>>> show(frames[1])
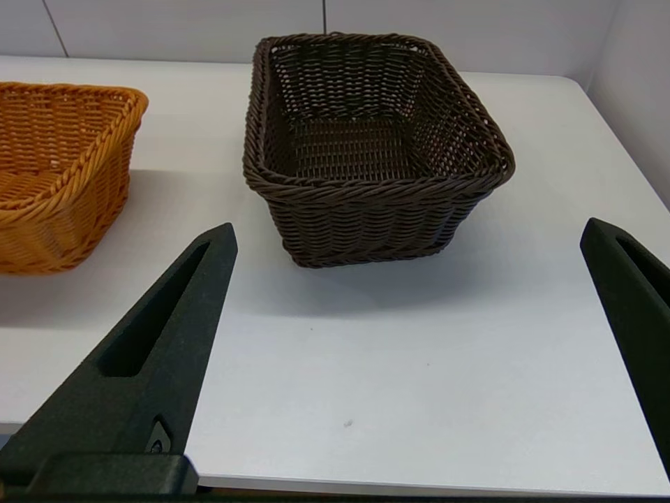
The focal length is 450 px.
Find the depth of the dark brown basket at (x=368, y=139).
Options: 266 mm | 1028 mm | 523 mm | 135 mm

523 mm

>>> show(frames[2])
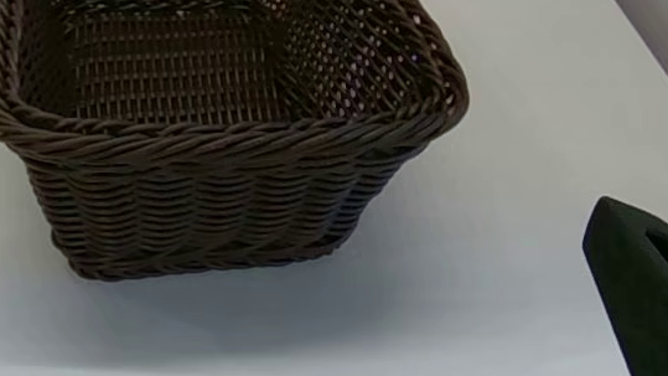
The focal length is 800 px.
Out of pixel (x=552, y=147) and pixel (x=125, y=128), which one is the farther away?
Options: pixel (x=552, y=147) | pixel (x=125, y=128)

pixel (x=552, y=147)

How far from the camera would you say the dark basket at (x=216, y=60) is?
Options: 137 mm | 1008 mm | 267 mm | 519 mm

519 mm

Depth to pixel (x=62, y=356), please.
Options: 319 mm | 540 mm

319 mm

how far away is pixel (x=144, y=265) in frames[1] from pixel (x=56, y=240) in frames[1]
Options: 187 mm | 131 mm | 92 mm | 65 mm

65 mm

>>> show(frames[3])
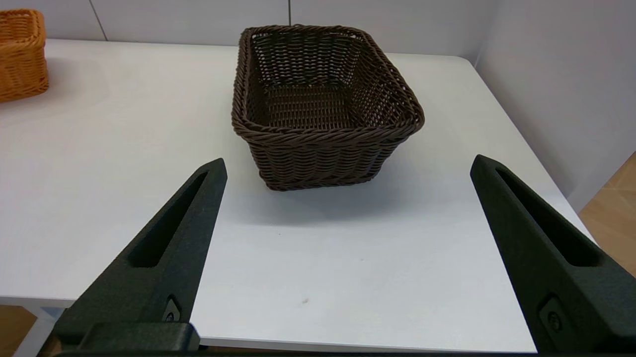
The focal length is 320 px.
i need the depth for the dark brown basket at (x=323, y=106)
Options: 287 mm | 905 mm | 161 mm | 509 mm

509 mm

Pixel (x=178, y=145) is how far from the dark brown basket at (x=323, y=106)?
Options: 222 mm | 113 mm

222 mm

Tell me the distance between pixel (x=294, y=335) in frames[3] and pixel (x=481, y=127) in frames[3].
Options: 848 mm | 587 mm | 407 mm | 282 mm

407 mm

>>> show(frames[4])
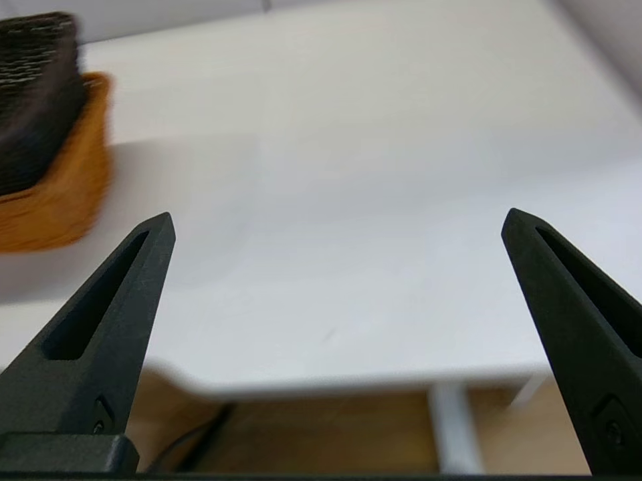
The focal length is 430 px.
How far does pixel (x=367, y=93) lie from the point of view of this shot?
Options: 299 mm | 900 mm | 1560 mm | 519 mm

519 mm

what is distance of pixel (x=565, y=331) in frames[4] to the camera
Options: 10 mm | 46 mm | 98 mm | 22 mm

98 mm

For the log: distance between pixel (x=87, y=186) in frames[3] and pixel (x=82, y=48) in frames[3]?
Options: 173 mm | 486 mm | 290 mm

486 mm

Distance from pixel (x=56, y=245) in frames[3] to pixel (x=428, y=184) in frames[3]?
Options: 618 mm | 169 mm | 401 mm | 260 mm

401 mm

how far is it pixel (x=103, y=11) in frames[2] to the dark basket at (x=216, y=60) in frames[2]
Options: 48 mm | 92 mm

92 mm

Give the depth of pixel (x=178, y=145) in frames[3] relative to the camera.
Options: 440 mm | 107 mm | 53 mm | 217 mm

440 mm

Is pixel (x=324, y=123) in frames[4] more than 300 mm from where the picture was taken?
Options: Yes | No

Yes

